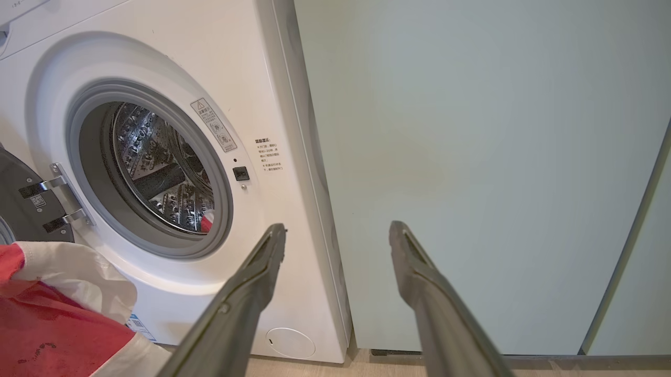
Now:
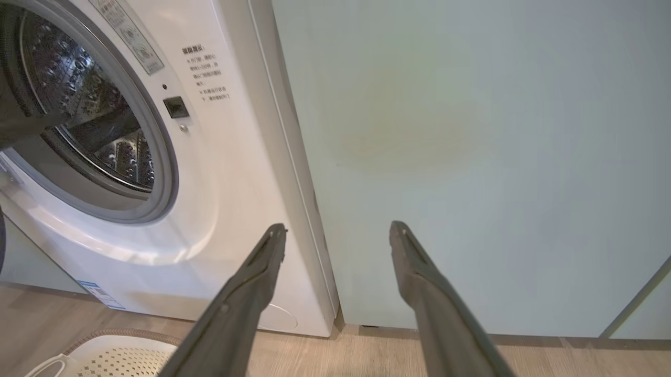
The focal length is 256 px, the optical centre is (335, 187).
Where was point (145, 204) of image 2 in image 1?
[198, 244]
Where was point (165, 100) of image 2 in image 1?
[234, 169]
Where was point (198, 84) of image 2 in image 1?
[262, 160]
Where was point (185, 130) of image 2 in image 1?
[245, 188]
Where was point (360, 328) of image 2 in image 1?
[371, 356]
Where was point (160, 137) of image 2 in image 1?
[224, 193]
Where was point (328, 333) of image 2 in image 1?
[342, 359]
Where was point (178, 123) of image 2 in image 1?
[240, 184]
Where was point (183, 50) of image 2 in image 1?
[256, 140]
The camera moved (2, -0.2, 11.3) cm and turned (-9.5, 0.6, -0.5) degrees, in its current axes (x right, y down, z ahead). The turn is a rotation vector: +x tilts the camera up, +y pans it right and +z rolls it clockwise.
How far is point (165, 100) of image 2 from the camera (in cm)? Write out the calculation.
Match in image 1: (234, 169)
Lens distortion: small
Without the rotation = (234, 169) rotated by (9.5, -0.6, 0.5) degrees = (229, 124)
Disparity in x = 229 - 165 = 64 px
Pixels from centre = 229 - 335 = -106 px
Depth = (focal length * move right - pixels from centre * move ahead) / disparity = (256 * 2 - (-106) * 11.3) / 64 = (512 - (-1197.8)) / 64 = 1709.8 / 64 = 26.7 cm
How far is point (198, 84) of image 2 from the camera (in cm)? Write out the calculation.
Match in image 1: (262, 160)
Lens distortion: small
Without the rotation = (262, 160) rotated by (9.5, -0.6, 0.5) degrees = (257, 115)
Disparity in x = 257 - 198 = 59 px
Pixels from centre = 257 - 335 = -78 px
Depth = (focal length * move right - pixels from centre * move ahead) / disparity = (256 * 2 - (-78) * 11.3) / 59 = (512 - (-881.4)) / 59 = 1393.4 / 59 = 23.6 cm
